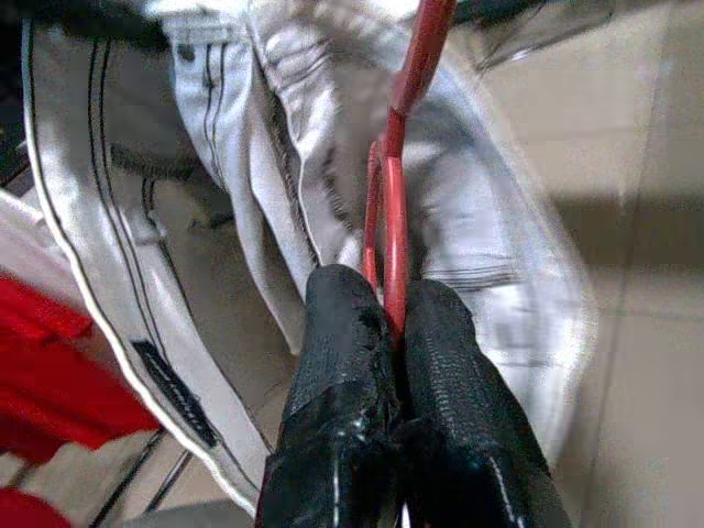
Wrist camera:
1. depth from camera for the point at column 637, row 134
roughly 1017 millimetres
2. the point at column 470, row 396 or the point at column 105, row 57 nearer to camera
the point at column 470, row 396
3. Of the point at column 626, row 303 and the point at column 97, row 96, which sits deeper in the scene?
the point at column 626, row 303
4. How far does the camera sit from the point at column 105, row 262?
roughly 226 millimetres
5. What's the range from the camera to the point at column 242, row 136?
roughly 195 millimetres
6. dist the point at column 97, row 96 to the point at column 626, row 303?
roughly 875 millimetres
